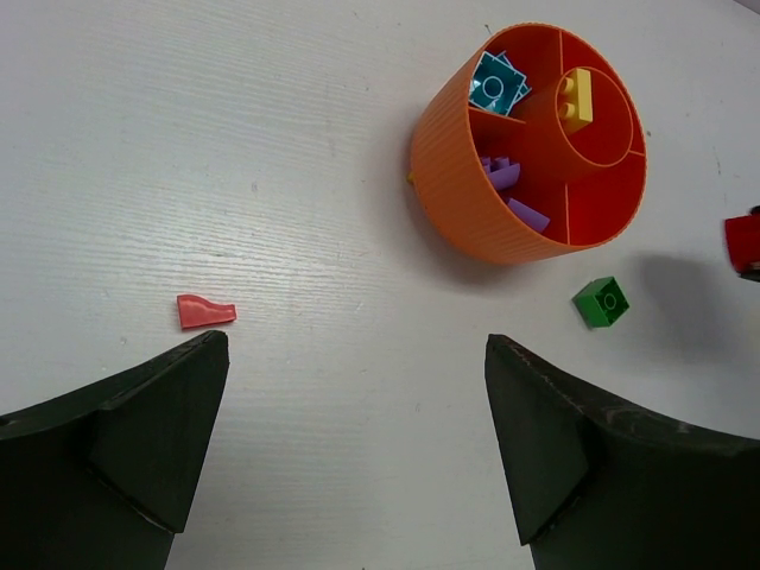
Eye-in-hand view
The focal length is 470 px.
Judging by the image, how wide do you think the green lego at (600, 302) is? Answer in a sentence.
The green lego at (600, 302) has a width of 4 centimetres.
